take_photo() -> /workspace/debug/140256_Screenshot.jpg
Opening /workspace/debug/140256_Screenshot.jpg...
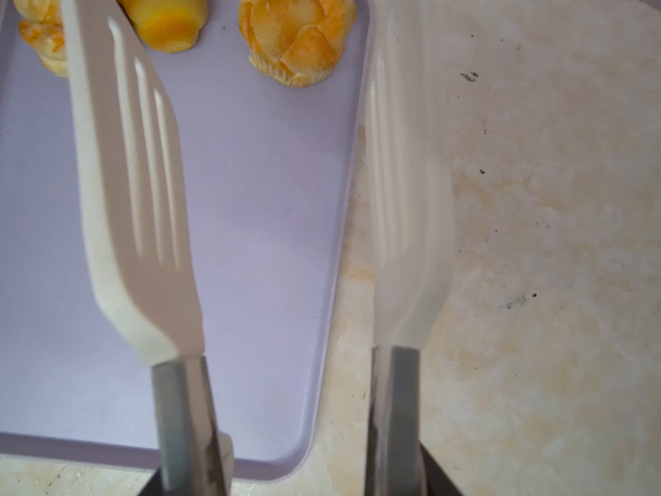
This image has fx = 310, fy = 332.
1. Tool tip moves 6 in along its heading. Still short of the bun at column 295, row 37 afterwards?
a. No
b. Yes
b. Yes
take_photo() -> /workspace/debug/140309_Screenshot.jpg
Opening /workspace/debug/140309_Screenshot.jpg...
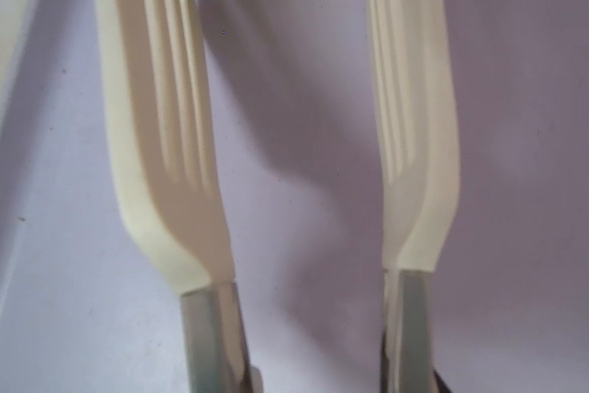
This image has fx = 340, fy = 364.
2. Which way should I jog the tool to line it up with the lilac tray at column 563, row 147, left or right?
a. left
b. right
b. right
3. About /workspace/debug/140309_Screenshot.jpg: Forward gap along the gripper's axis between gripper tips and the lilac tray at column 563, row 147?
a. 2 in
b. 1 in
a. 2 in
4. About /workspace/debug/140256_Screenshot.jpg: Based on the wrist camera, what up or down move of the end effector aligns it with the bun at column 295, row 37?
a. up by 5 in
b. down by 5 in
a. up by 5 in
